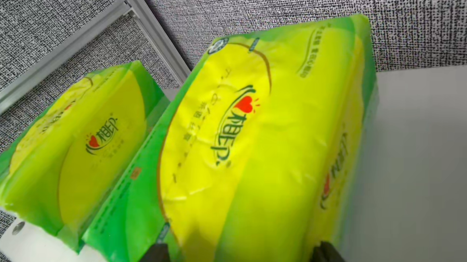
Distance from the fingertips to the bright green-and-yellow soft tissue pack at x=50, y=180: 152 mm.
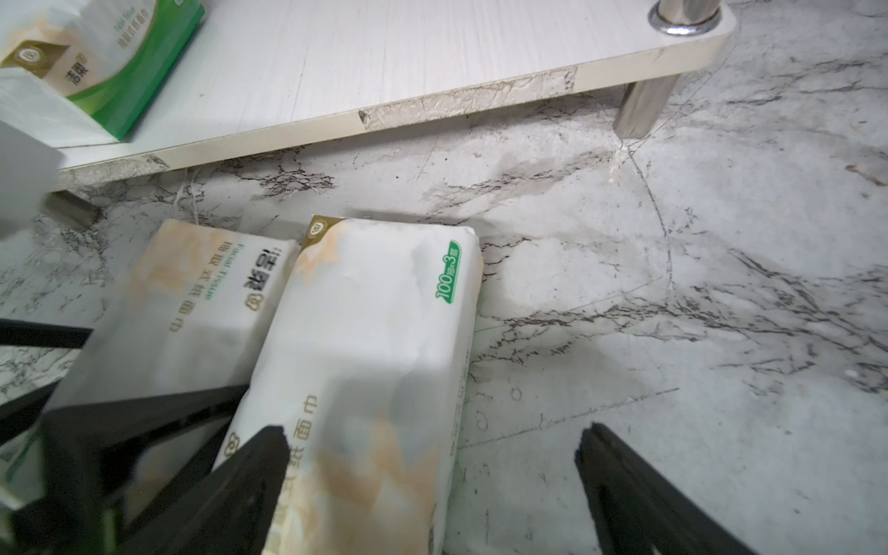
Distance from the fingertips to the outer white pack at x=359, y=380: 40 mm.
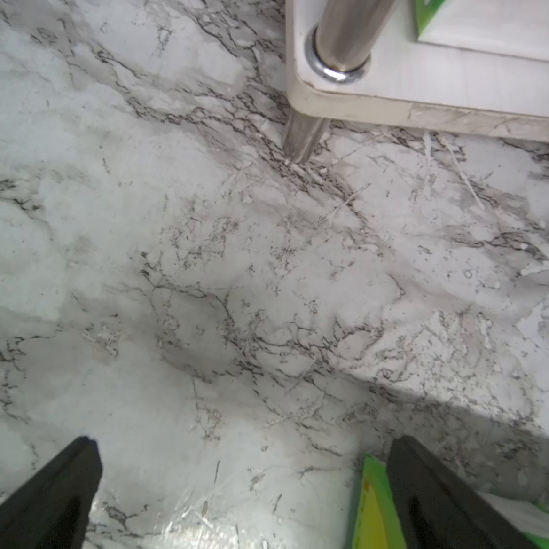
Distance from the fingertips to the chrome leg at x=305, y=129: 147 mm.
